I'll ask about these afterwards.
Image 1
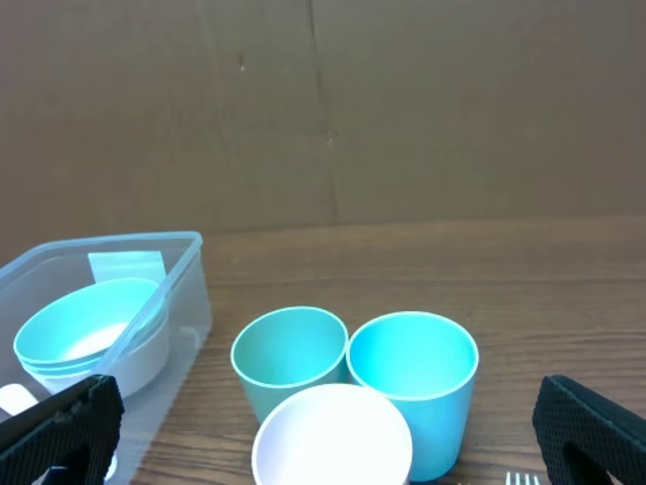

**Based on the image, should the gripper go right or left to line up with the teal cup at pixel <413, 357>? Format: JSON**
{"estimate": "right"}

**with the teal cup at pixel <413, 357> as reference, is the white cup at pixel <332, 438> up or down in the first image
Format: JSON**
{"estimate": "down"}

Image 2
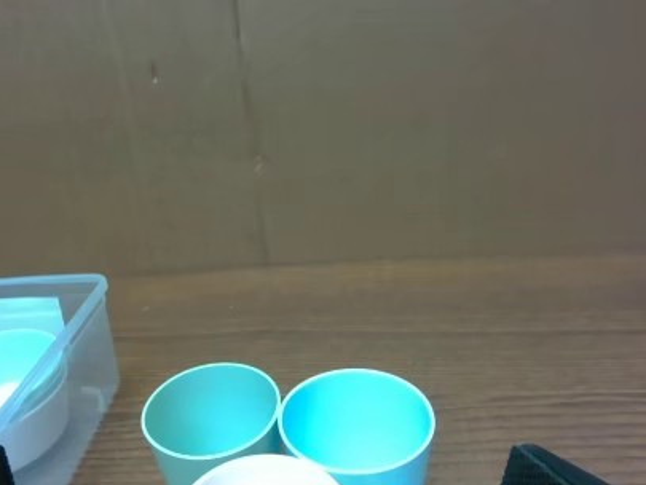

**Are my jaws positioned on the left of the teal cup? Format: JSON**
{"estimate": true}

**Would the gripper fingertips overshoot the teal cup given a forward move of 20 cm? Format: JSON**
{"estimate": true}

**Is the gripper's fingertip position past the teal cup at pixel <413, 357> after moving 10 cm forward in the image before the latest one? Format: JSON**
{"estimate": false}

